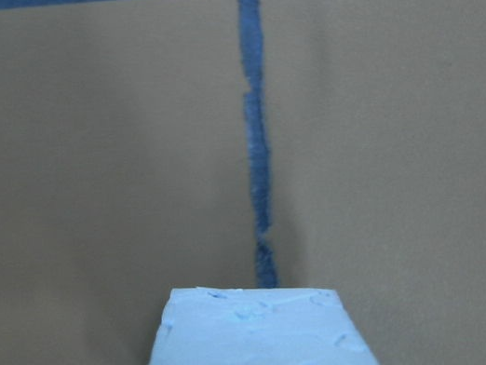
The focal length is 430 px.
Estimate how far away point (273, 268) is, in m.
0.182
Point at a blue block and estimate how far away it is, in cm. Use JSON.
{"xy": [211, 327], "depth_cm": 13.2}
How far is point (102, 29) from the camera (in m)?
0.178
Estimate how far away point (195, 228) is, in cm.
18.1
